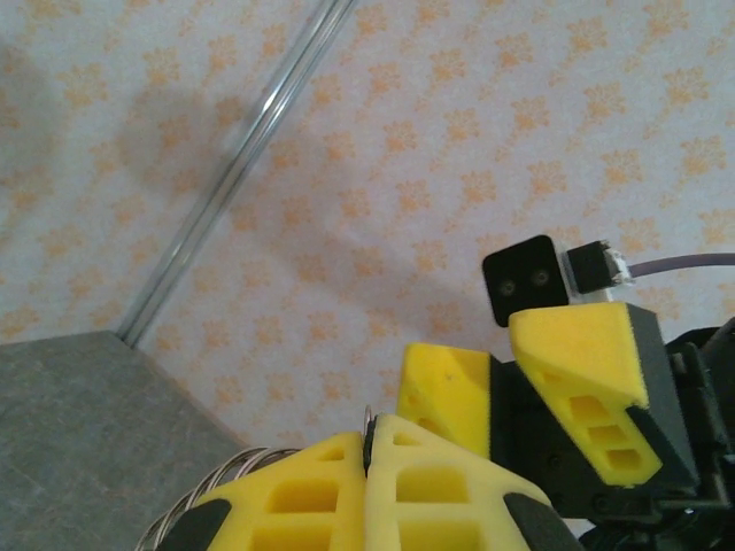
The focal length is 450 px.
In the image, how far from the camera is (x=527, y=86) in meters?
0.636

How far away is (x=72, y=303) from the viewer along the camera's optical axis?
2.106ft

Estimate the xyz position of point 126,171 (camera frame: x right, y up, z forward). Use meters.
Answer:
(-0.302, 0.135, 0.577)

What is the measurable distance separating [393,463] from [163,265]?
0.760 m

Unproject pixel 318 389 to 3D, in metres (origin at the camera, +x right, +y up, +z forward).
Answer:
(-0.068, -0.178, 0.711)

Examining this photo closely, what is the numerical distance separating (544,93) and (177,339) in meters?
0.695

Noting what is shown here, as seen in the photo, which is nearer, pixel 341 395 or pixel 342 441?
pixel 342 441

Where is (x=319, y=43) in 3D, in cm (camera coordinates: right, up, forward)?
(-6.6, 36.4, 70.0)

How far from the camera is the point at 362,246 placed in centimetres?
69.6

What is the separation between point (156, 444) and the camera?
588 millimetres

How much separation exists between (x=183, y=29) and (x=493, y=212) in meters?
0.459

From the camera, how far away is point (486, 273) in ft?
0.794

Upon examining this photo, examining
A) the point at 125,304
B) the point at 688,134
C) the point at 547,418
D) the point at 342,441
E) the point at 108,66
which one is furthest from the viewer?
the point at 125,304

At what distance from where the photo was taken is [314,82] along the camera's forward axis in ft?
2.346

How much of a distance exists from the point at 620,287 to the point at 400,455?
196 millimetres

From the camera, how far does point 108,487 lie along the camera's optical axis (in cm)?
49.0

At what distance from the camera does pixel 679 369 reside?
0.176m

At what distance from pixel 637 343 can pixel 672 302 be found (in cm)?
56.5

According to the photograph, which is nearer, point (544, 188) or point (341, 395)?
point (544, 188)

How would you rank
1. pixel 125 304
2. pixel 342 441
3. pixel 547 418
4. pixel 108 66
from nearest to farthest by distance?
pixel 342 441 < pixel 547 418 < pixel 108 66 < pixel 125 304

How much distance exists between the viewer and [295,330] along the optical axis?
0.721 m

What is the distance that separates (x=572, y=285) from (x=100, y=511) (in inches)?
19.82

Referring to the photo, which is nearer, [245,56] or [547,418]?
[547,418]
